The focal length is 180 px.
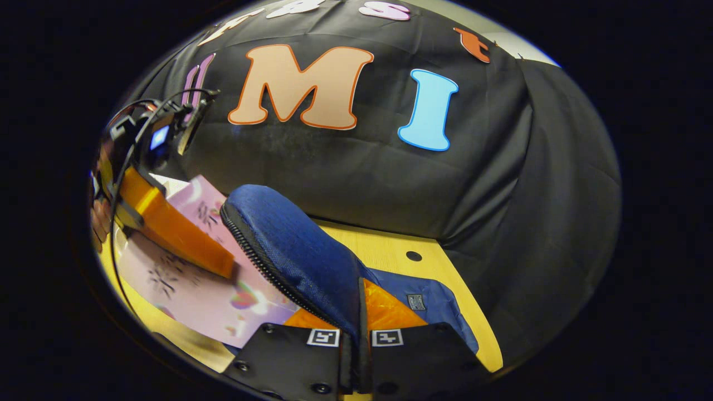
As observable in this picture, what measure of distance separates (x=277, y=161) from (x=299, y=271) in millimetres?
450

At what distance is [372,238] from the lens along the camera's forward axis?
1.723ft

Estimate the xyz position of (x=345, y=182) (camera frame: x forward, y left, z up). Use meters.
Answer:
(0.482, 0.034, 0.070)

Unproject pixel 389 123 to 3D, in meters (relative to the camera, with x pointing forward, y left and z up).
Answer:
(0.414, -0.083, 0.239)

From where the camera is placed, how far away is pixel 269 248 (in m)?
0.076

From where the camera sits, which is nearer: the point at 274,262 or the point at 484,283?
the point at 274,262

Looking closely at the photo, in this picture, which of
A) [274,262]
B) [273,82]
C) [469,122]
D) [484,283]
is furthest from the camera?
[484,283]

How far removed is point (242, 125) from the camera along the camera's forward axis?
37.5cm

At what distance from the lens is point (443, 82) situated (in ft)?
1.183

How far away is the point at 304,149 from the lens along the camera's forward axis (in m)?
0.434

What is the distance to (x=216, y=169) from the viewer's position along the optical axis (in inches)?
17.63

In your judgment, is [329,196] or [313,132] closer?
[313,132]

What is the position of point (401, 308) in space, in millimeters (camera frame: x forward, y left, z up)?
(90, -27, -72)

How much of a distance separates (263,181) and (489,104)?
789mm

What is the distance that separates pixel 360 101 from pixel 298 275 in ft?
1.494

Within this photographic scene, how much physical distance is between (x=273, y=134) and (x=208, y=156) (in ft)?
0.896

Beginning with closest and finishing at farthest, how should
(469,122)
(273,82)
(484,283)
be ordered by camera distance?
(273,82) < (469,122) < (484,283)

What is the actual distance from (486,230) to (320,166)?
25.83 inches

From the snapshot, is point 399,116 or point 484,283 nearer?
point 399,116

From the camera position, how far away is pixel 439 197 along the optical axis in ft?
1.673

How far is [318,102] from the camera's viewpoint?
1.215 ft

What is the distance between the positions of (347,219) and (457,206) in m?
0.364

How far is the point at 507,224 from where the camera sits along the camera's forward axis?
0.537 metres
